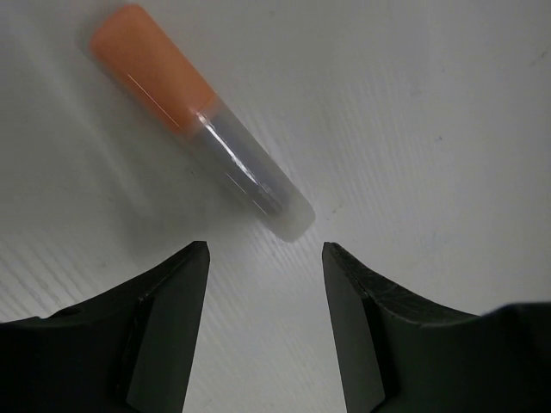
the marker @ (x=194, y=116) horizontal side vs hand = left
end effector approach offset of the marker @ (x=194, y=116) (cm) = 2.5
